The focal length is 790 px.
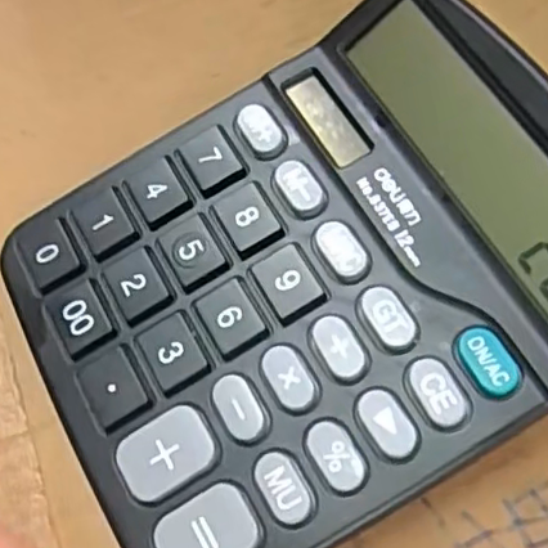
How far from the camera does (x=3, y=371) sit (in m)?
0.22

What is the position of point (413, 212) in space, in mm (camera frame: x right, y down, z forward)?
(36, -16, 204)

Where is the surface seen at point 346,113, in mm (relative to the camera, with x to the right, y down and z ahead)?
(20, -44, 218)

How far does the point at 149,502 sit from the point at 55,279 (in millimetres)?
65

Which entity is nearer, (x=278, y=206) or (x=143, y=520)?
(x=143, y=520)

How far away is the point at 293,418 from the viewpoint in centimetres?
19.0

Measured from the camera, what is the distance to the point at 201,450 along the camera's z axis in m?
0.19

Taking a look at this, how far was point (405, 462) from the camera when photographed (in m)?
0.18

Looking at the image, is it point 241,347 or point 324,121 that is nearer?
point 241,347

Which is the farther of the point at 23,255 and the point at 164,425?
the point at 23,255

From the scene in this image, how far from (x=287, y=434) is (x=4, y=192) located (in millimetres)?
121

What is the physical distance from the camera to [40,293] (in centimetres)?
21.4

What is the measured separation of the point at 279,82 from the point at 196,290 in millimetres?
66

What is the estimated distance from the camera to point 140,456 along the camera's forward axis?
0.628ft

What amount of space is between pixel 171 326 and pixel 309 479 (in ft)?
0.17

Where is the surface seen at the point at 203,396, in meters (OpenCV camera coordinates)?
(-0.018, 0.030, 0.197)

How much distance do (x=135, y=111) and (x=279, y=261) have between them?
0.282 feet

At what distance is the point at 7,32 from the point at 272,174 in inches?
4.73

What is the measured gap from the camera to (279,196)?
0.690ft

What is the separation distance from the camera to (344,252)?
0.20m

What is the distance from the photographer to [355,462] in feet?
0.60
